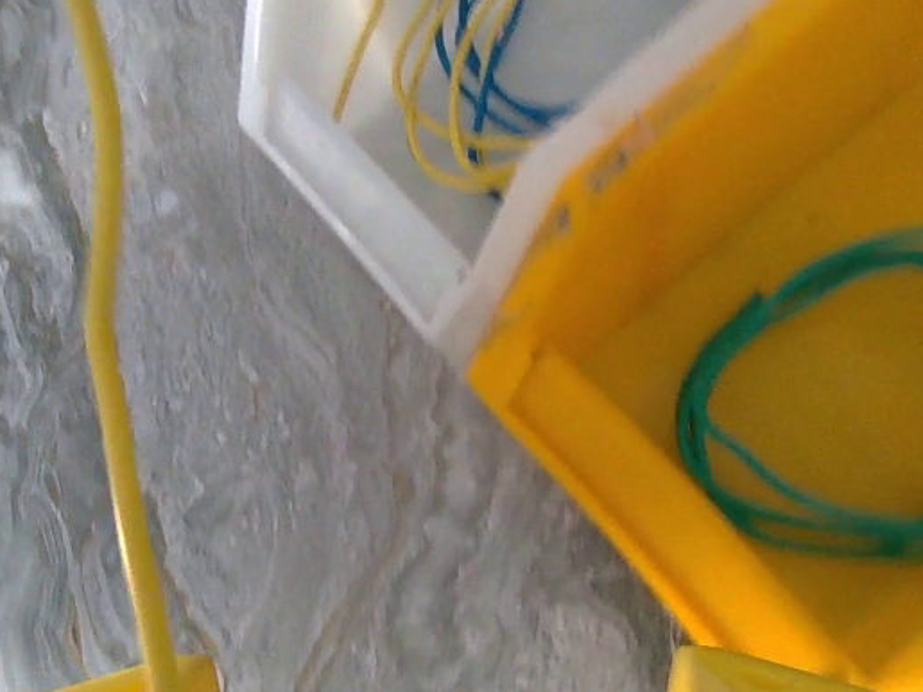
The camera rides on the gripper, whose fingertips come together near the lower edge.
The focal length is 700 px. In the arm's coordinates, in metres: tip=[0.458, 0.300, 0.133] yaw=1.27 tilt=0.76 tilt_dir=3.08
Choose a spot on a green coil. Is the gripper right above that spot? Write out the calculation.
Green coil: at (839, 411)
Going straight down, the gripper lands at: (531, 655)
Offset right in the image ≈ 0.085 m
Offset up in the image ≈ 0.060 m
Image right, in the arm's axes = (cos(yaw), sin(yaw)) = (cos(1.27), sin(1.27)) = (0.296, 0.955)
Image up, in the arm's axes = (-sin(yaw), cos(yaw)) = (-0.955, 0.296)
Move = offset right × image right + offset up × image up = 0.085 × (0.296, 0.955) + 0.060 × (-0.955, 0.296) = (-0.032, 0.099) m
Goal = tip + move = (0.458, 0.300) + (-0.032, 0.099) = (0.426, 0.399) m
Distance to move = √((-0.032)² + 0.099²) = 0.104 m
Lined up (within 0.02 m)? 0.104 ≥ 0.02, so no
